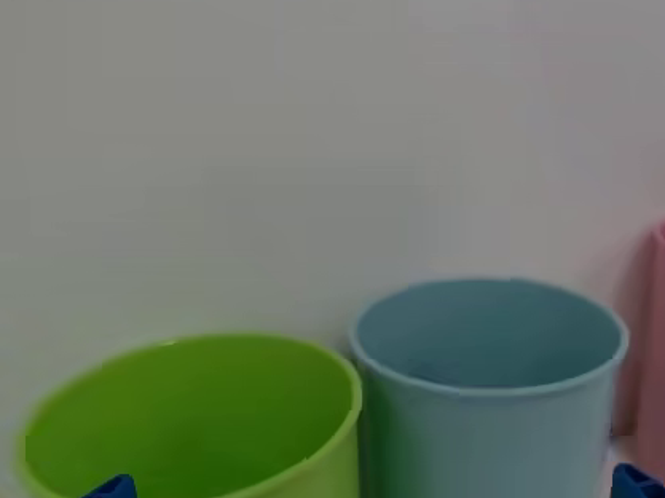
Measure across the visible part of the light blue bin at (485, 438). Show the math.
Actual size ~ 14.1 cm
Edges: (366, 457), (596, 497)
Apparent size = sqrt((596 - 366)**2 + (497 - 457)**2) = 233 px
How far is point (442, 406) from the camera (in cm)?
32.1
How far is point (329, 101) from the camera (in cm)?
38.9
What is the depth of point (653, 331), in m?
0.541
